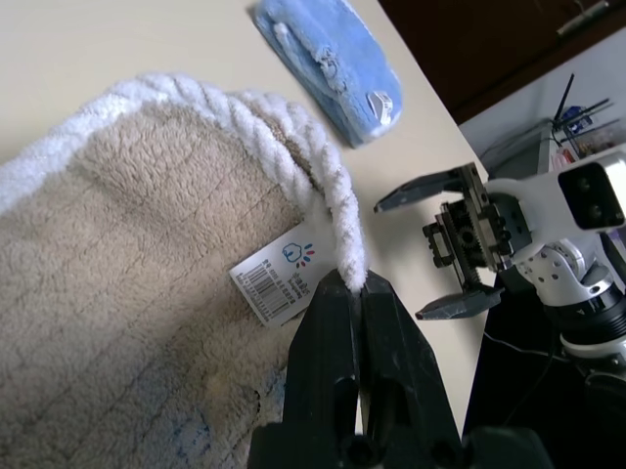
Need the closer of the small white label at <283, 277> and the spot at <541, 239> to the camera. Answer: the small white label at <283, 277>
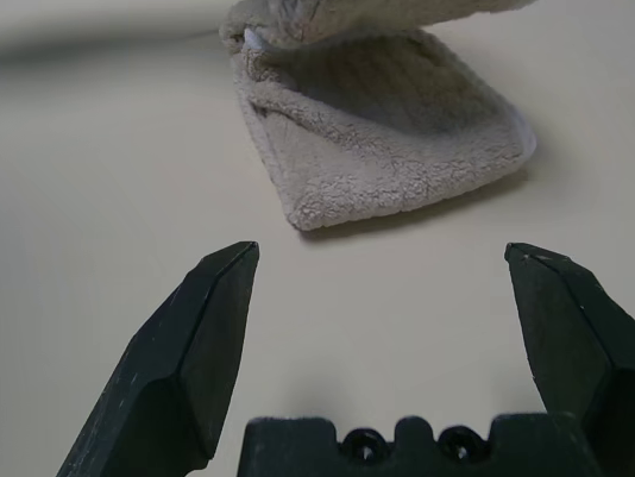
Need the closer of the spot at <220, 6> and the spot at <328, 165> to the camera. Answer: the spot at <328, 165>
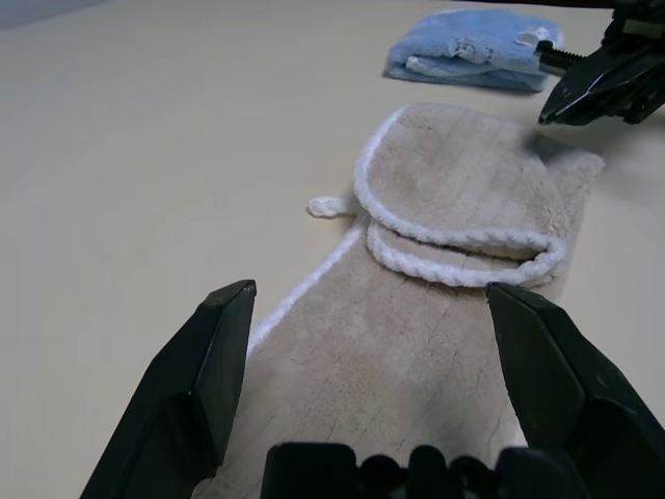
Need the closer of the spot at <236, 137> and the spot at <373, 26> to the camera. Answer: the spot at <236, 137>
